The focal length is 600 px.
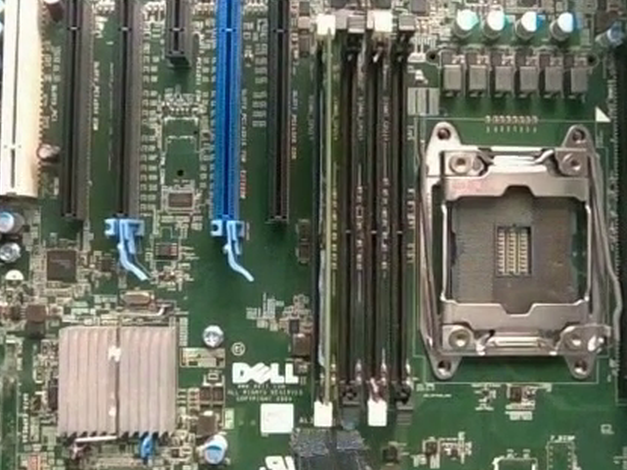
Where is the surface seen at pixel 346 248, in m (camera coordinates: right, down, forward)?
(0.013, 0.005, 0.240)

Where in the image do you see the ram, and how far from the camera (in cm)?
[324, 222], 22.9 cm

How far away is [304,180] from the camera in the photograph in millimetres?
242

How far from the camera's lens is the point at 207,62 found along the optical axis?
0.24 meters

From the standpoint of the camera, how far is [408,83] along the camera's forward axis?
0.802ft

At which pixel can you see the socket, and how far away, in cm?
[511,244], 24.2 cm

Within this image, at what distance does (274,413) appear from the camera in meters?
0.24

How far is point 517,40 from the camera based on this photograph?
0.809 ft

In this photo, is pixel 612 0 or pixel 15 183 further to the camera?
pixel 612 0

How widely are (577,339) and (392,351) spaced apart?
0.07m

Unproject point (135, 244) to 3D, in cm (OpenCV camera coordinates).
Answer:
(-7.2, 0.4, 23.7)

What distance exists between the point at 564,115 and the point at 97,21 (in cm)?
19.6

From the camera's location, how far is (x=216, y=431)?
0.782 feet

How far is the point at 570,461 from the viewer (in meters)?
0.24

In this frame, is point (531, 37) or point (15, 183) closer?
point (15, 183)

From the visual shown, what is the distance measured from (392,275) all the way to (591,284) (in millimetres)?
81

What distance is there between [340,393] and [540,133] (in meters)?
0.13

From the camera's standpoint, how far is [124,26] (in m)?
0.23
